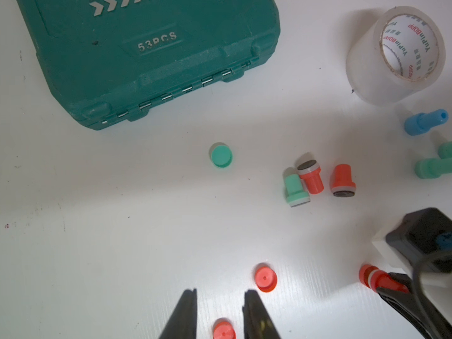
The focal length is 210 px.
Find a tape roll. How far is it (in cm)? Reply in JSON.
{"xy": [396, 59], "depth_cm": 29.4}
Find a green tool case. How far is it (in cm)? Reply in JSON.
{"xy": [128, 51], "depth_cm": 20.3}
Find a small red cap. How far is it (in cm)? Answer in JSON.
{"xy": [225, 336], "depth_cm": 24.1}
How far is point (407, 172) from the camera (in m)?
0.286
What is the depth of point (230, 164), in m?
0.259
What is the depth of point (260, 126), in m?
0.268
